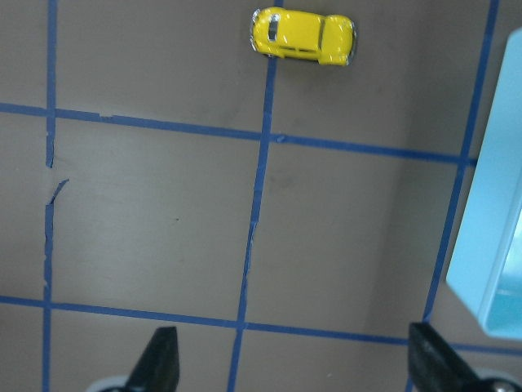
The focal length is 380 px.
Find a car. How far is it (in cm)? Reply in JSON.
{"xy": [283, 33], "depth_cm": 39.3}
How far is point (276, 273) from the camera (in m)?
0.476
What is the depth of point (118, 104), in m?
0.431
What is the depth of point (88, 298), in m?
0.479
